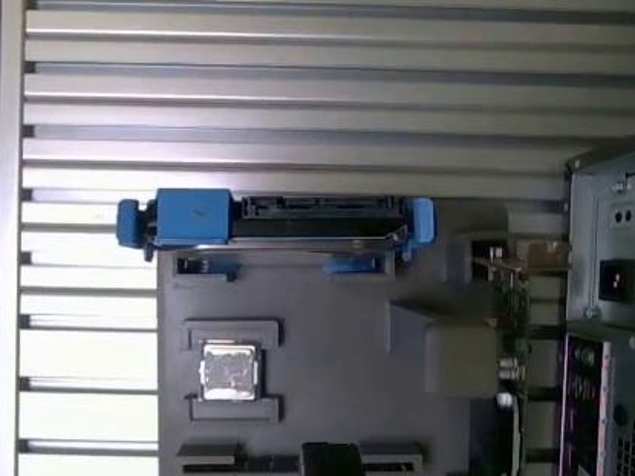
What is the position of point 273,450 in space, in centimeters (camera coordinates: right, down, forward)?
(-2.7, 13.0, 36.2)

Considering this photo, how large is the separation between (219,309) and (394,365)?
11.2 cm

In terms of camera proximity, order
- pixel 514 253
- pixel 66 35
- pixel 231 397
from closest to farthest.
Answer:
1. pixel 514 253
2. pixel 231 397
3. pixel 66 35

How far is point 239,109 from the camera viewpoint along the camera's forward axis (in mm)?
379

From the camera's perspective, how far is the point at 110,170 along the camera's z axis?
14.69 inches

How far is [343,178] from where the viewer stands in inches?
14.97

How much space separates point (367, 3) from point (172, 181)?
6.46 inches

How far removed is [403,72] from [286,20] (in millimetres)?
79

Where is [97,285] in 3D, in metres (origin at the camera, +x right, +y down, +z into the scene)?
(-0.137, 0.029, 0.369)

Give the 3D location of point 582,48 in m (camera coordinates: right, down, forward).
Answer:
(0.165, -0.118, 0.391)

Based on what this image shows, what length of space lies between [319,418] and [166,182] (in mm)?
173

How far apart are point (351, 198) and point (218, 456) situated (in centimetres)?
19.5

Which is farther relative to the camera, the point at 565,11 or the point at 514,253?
the point at 565,11

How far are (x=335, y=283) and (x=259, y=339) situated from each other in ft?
0.188

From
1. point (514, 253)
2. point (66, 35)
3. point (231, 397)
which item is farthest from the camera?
point (66, 35)

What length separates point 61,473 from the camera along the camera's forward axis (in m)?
0.362

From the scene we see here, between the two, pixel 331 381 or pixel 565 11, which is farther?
pixel 565 11

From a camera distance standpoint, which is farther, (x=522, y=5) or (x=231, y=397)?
(x=522, y=5)

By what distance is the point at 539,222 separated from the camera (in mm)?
386

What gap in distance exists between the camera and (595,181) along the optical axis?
375 millimetres

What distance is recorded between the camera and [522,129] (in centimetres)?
38.7

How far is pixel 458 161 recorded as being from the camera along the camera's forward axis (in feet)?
1.261

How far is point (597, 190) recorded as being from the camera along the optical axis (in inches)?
14.76
